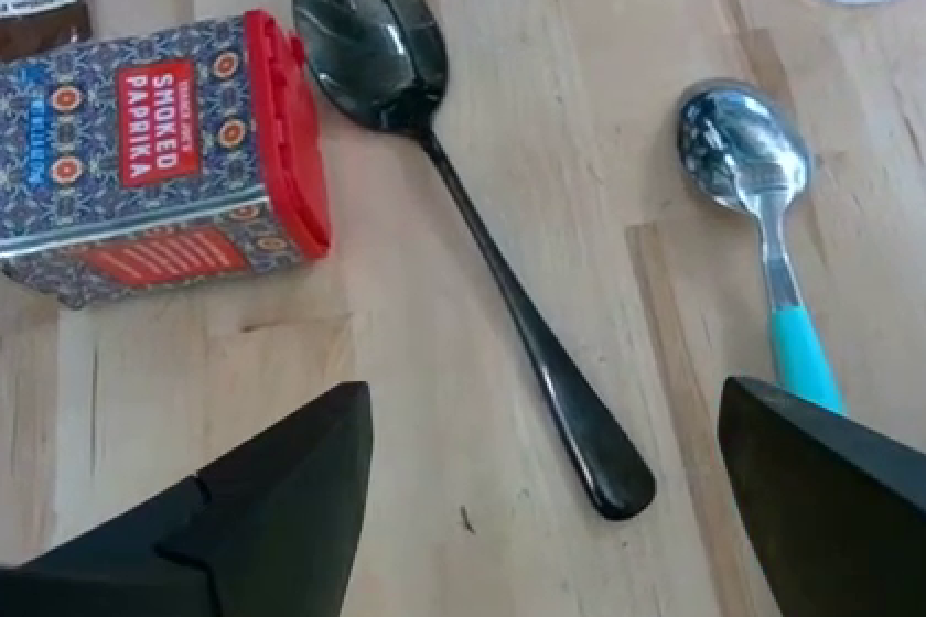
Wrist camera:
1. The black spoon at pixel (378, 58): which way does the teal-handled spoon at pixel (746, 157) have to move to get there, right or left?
Left.
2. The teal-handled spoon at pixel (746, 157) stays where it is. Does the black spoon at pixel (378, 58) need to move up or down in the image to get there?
Down.
